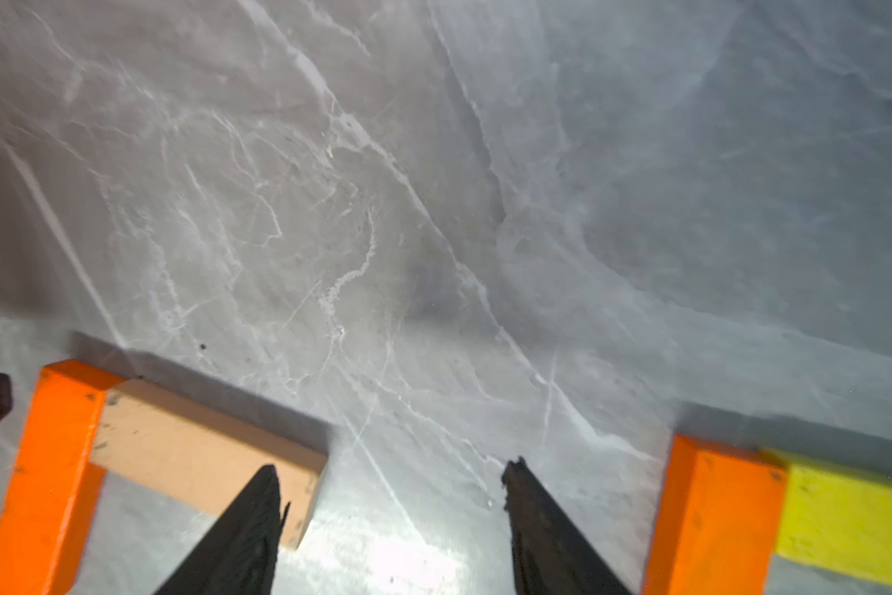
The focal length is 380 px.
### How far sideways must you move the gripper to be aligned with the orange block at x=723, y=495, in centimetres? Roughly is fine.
11 centimetres right.

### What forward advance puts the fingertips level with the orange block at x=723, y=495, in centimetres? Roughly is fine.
2 centimetres.

